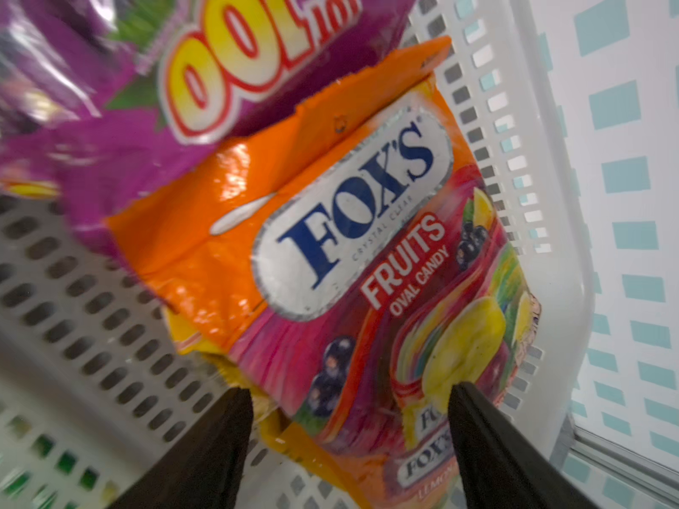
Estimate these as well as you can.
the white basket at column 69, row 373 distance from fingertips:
12.7 cm
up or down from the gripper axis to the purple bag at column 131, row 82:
Up
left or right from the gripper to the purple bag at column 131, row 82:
Left
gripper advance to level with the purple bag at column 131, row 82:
2.7 cm
